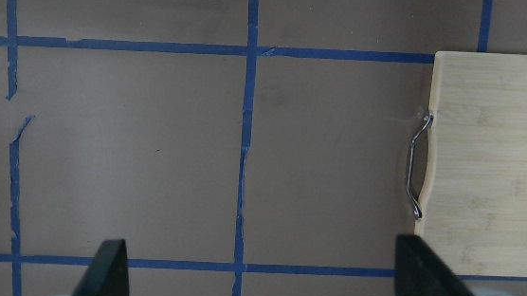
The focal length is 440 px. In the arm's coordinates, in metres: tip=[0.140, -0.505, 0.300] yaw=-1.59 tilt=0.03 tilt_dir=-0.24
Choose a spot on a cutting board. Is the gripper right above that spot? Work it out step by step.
Cutting board: at (473, 197)
Spot straight below the gripper: (236, 120)
Offset right in the image ≈ 0.246 m
Offset up in the image ≈ -0.085 m
Image right, in the arm's axes = (cos(yaw), sin(yaw)) = (cos(-1.59), sin(-1.59)) = (-0.019, -1.000)
Image up, in the arm's axes = (-sin(yaw), cos(yaw)) = (1.000, -0.019)
Move = offset right × image right + offset up × image up = 0.246 × (-0.019, -1.000) + (-0.085) × (1.000, -0.019) = (-0.090, -0.244) m
Goal = tip + move = (0.140, -0.505) + (-0.090, -0.244) = (0.050, -0.749) m
Length of the move = √((-0.090)² + (-0.244)²) = 0.260 m
Lined up (within 0.02 m)? 0.260 ≥ 0.02, so no
